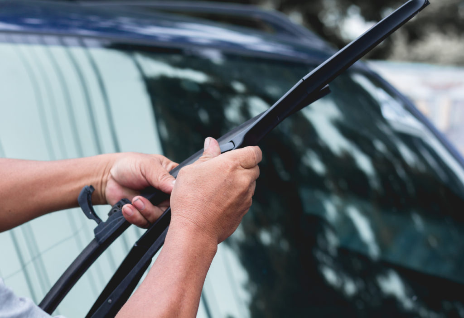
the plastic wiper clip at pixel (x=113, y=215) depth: 0.648 m.
